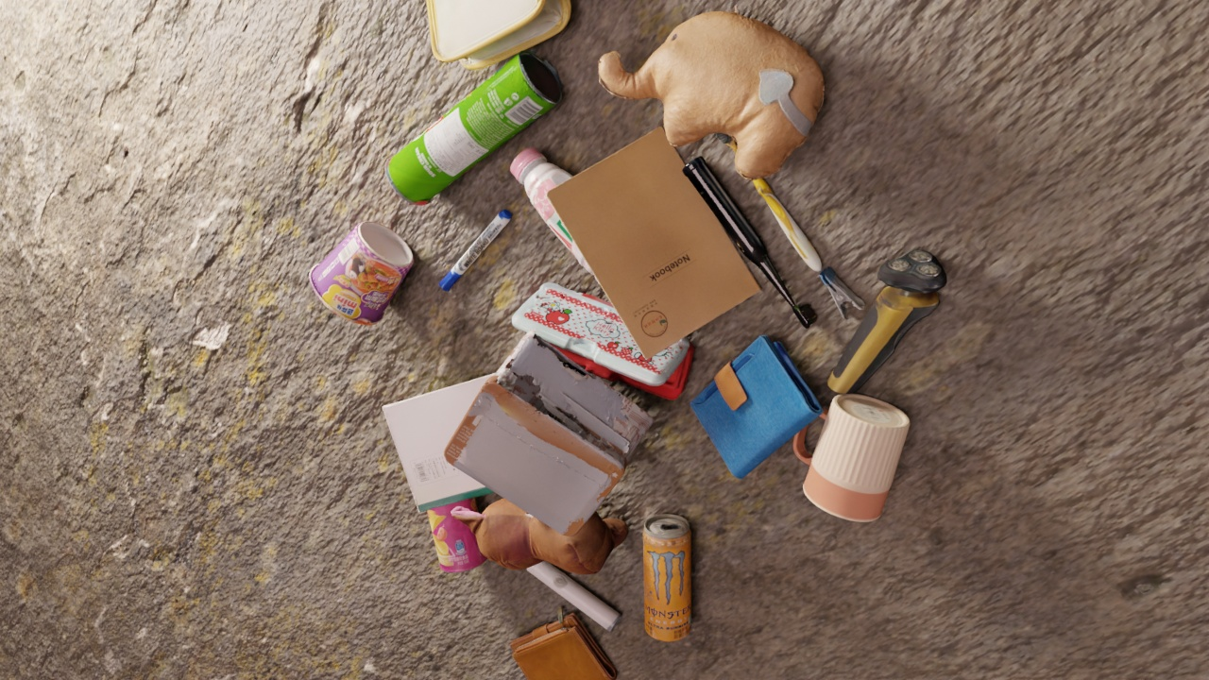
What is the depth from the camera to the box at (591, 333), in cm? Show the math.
Edges: (525, 300), (687, 378)
True size across the view ≈ 20.4 cm
Apparent size = √((687 - 525)² + (378 - 300)²) = 180 px
Focal length ≈ 870 px
Distance = focal length · true size / apparent size = 870 · 20.4 / 180 = 98.6 cm
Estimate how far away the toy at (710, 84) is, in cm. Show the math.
Edges: (603, 54), (791, 154)
True size across the view ≈ 21.0 cm
Apparent size = √((791 - 603)² + (154 - 54)²) = 213 px
Distance = focal length · true size / apparent size = 870 · 21.0 / 213 = 85.8 cm
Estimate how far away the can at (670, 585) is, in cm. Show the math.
Edges: (667, 513), (669, 641)
True size across the view ≈ 15.6 cm
Apparent size = √((669 - 667)² + (641 - 513)²) = 128 px
Distance = focal length · true size / apparent size = 870 · 15.6 / 128 = 106.0 cm
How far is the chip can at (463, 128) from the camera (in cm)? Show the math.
Edges: (393, 188), (553, 68)
True size across the view ≈ 23.3 cm
Apparent size = √((553 - 393)² + (188 - 68)²) = 200 px
Distance = focal length · true size / apparent size = 870 · 23.3 / 200 = 101.4 cm
